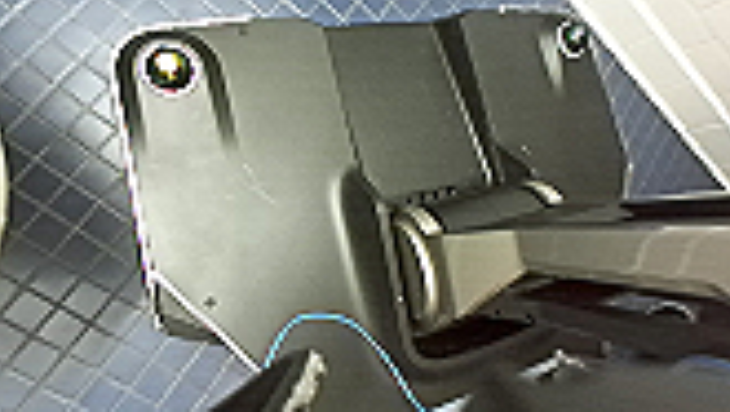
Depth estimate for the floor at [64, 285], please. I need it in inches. 23.3 inches
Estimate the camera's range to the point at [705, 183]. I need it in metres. 0.985 metres
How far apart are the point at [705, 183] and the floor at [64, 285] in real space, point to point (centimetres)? 137.4 centimetres
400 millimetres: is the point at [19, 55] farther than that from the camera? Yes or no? yes
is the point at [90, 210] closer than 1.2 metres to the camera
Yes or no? yes
